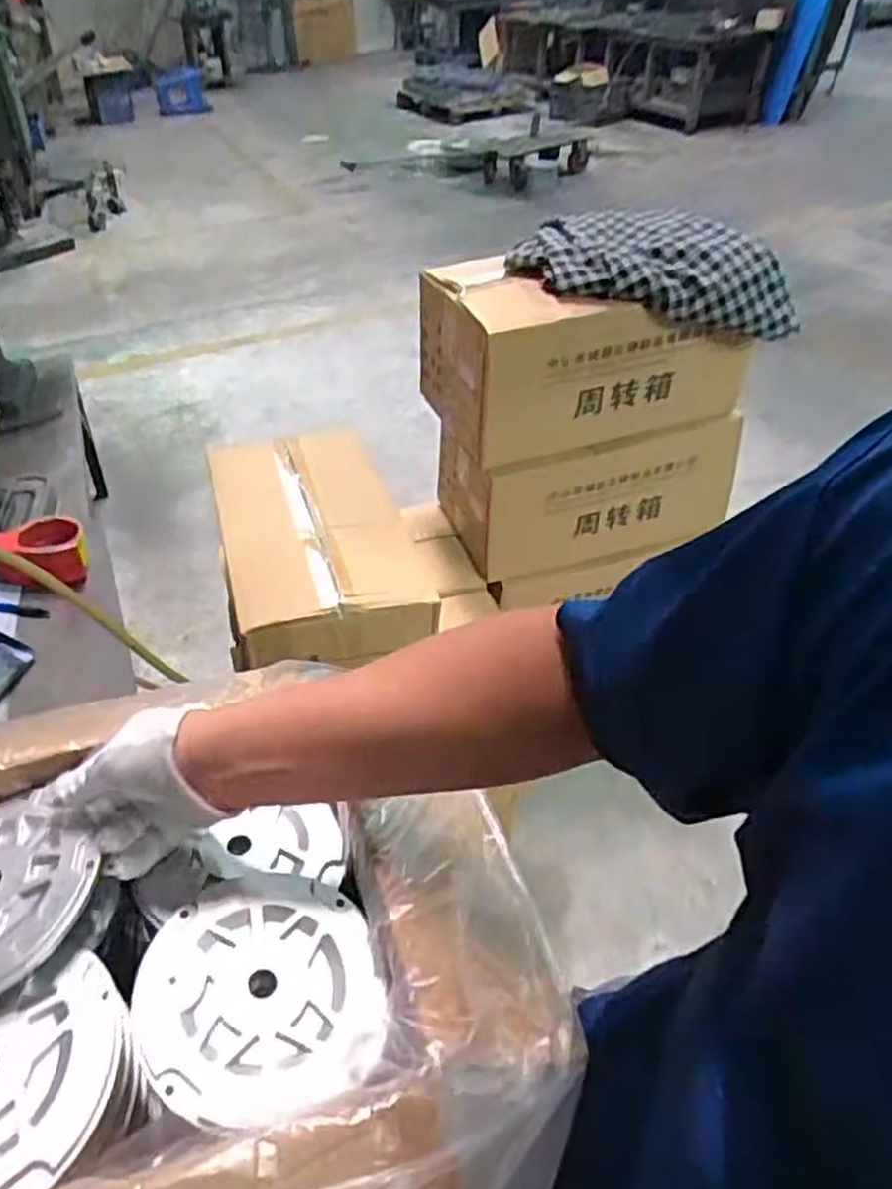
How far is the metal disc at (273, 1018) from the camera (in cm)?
43.3
